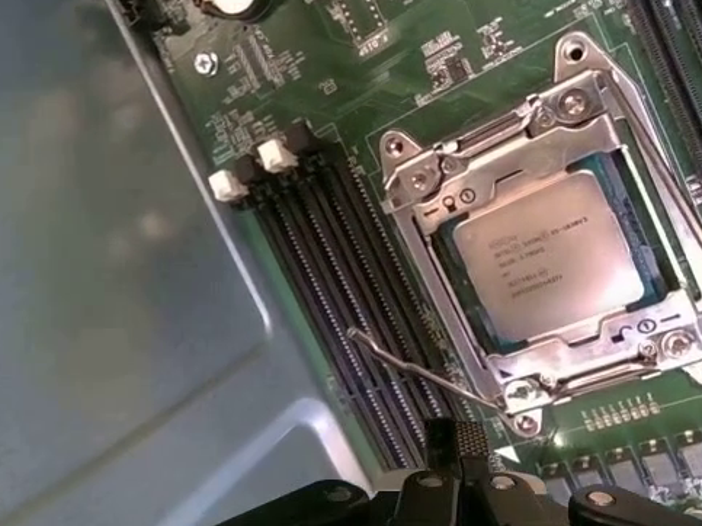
Operator: If one sentence says the cpu is not left of centre and another says the cpu is not right of centre, which sentence is correct, the second or the first?
Robot: the first
Operator: Looking through the back of a transparency of this image, is the long black connector strips on the right or left of the cpu?
Robot: right
